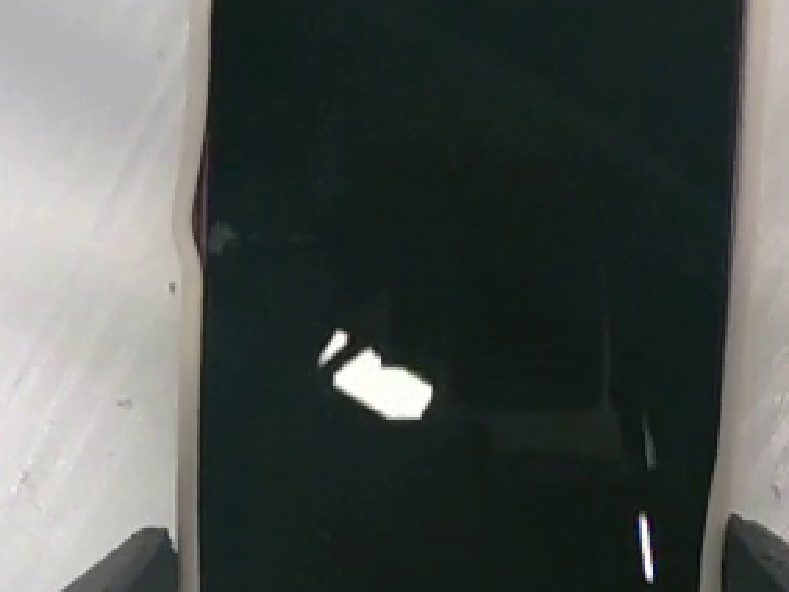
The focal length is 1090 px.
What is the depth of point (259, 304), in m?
0.147
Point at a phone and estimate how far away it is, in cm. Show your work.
Pixel: (459, 220)
Opposite edges: (191, 306), (724, 332)
Size in the image = sqrt((724 - 191)^2 + (332 - 306)^2) = 534 px
Actual size: about 7.2 cm
Depth = focal length * actual size / size in the image = 1090 * 7.2 / 534 = 14.7 cm
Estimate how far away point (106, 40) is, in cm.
16.1
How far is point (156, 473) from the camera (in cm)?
16.9
